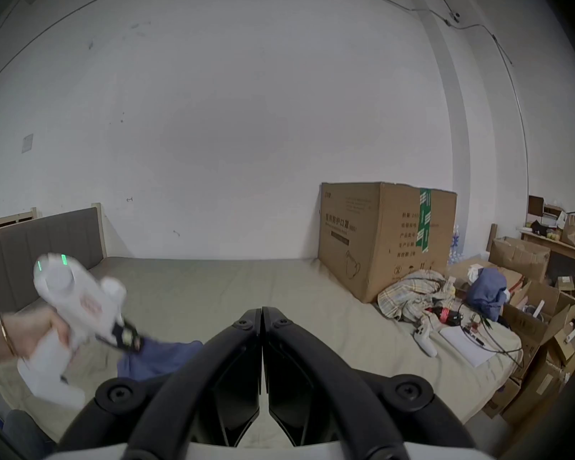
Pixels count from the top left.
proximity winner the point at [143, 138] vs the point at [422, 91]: The point at [143, 138]
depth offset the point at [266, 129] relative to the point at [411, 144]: -22 centimeters
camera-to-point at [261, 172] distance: 116 centimeters
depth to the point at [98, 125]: 84 centimeters
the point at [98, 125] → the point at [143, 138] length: 43 centimeters
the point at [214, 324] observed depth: 59 centimeters
